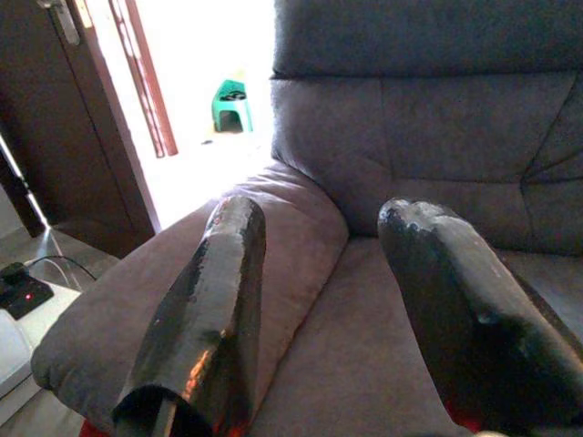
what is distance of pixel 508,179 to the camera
It's roughly 0.644 meters from the lens.
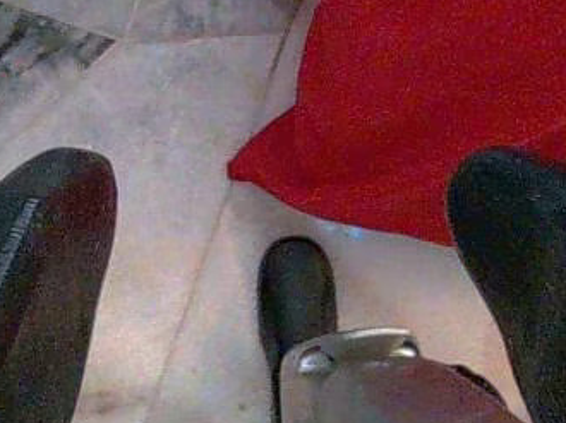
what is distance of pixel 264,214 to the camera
It's roughly 0.641 meters from the lens.
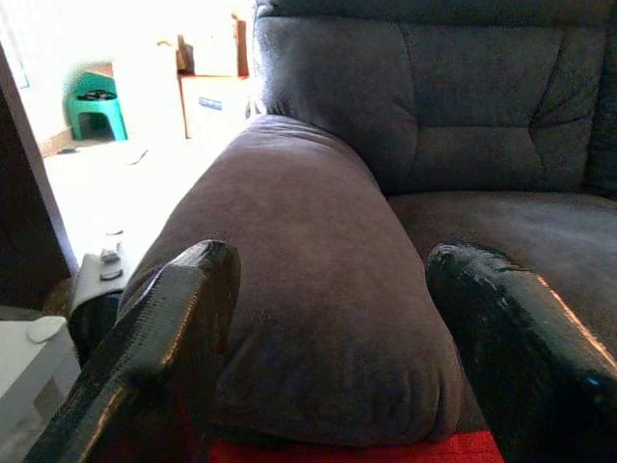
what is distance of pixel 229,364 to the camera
It's roughly 0.239 meters from the lens.
